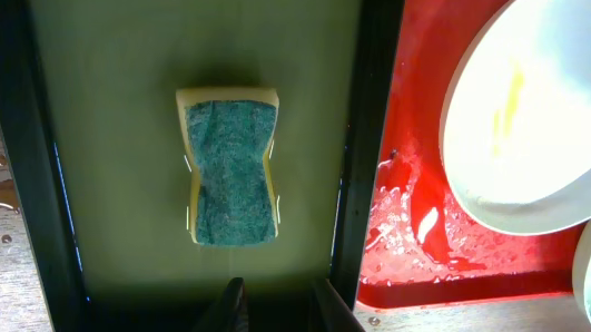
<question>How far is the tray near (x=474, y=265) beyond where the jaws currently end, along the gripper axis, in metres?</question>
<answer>0.164</answer>
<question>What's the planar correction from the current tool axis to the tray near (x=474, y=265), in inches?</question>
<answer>6.4 right / 5.3 down</answer>
